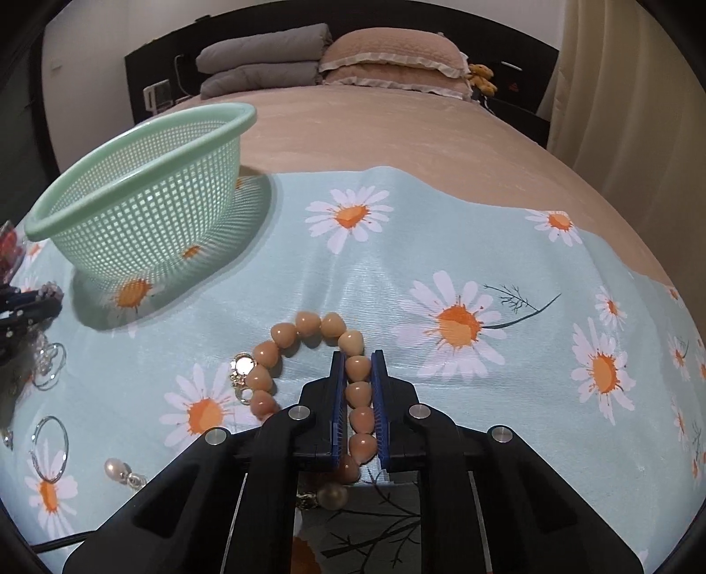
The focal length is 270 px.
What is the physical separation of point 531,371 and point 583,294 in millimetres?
80

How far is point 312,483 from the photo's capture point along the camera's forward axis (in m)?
0.082

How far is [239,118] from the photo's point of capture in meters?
0.136

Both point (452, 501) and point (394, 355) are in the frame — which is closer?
point (452, 501)

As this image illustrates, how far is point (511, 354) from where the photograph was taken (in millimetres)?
114

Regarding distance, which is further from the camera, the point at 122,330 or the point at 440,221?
the point at 440,221

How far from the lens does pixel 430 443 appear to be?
6.3cm

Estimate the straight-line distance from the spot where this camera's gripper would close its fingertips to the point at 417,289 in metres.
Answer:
0.052

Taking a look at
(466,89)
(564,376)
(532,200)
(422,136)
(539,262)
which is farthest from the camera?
(466,89)

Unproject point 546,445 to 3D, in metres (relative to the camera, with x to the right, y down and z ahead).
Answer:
(0.087, 0.068, 0.085)

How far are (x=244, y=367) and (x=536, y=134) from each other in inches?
65.09

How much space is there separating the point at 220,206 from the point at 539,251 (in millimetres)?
229

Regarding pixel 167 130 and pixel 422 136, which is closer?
pixel 167 130

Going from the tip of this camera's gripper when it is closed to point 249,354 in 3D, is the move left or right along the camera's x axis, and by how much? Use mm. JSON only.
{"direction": "left", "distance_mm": 49}

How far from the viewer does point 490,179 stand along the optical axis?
252 millimetres

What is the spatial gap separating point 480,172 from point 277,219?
0.760 ft

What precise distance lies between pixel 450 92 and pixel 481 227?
112.6 centimetres

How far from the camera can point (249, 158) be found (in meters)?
0.259

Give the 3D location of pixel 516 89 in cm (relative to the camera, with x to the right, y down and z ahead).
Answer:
(97.3, -120.6, 103.5)

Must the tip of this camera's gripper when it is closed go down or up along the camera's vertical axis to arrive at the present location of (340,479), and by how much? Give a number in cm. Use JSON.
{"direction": "down", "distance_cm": 3.1}

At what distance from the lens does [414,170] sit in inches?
9.75

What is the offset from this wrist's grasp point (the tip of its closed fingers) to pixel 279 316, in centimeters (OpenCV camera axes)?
(-3.7, -2.6, 0.2)

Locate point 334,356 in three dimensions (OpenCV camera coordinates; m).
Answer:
(-0.007, 0.026, 0.112)

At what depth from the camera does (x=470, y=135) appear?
1.270 ft

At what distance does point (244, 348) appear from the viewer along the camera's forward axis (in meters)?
0.120

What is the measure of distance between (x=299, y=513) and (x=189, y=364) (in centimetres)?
8.5

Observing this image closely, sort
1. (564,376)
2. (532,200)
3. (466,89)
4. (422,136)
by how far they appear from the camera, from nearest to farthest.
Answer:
(564,376) < (532,200) < (422,136) < (466,89)
